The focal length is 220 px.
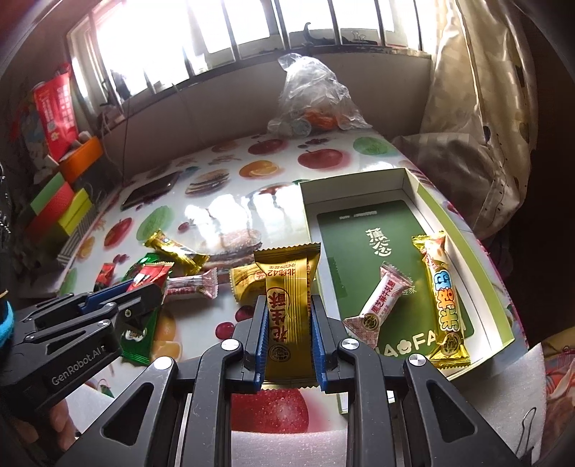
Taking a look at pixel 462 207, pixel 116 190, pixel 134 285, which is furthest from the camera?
pixel 116 190

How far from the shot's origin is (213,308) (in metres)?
0.21

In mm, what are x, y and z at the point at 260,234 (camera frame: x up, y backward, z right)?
(12, -270, -32)

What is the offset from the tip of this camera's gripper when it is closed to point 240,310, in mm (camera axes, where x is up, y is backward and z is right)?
(-27, -74, -45)

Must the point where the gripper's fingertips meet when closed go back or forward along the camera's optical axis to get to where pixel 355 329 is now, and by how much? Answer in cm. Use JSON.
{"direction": "forward", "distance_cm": 2.9}

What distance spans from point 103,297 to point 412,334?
0.814 feet

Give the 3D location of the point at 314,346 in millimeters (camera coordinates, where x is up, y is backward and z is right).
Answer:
(-44, -88, 12)

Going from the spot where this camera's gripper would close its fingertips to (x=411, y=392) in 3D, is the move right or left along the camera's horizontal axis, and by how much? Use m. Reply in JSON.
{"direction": "right", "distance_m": 0.039}

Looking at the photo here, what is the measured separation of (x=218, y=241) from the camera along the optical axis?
276 millimetres

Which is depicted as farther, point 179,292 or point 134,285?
point 179,292

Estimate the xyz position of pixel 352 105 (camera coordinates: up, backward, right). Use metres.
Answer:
(0.297, -0.389, 0.140)

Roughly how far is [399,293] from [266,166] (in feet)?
1.06

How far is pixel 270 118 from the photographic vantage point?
0.55 metres

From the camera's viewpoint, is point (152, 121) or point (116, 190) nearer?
point (152, 121)

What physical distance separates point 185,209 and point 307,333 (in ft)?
1.08

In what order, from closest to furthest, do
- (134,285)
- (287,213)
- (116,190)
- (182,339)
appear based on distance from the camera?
(134,285) < (182,339) < (287,213) < (116,190)

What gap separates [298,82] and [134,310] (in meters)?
0.48

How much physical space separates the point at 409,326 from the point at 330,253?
0.11m

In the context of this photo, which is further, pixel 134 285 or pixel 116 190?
pixel 116 190

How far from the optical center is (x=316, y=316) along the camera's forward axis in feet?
0.32

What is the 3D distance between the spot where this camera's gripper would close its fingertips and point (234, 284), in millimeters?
100

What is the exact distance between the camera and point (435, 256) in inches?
6.60

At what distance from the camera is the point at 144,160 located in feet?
1.88

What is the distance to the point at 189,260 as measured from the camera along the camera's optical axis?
0.784ft

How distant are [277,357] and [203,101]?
0.65 meters

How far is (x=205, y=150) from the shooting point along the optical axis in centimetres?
55.0

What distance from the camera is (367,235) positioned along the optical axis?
231mm
